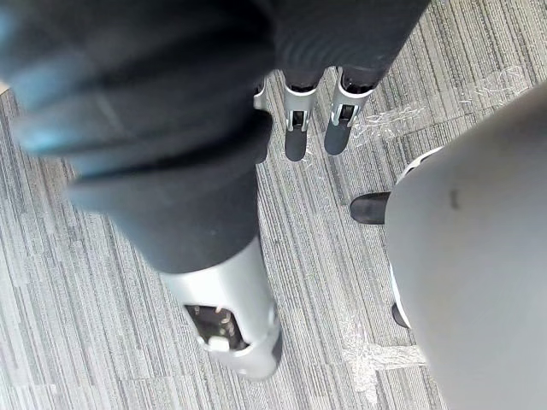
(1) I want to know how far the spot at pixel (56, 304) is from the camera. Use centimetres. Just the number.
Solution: 93.1
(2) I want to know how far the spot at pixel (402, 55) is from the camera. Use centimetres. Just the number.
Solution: 52.6
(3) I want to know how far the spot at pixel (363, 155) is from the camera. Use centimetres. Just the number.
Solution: 55.9
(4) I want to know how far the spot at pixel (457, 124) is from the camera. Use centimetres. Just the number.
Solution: 50.1
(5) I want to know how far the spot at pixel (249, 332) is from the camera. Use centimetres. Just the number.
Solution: 7.7
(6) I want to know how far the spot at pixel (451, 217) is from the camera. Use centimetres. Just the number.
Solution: 13.3
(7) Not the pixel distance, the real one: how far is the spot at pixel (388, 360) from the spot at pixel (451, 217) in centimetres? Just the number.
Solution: 56.4
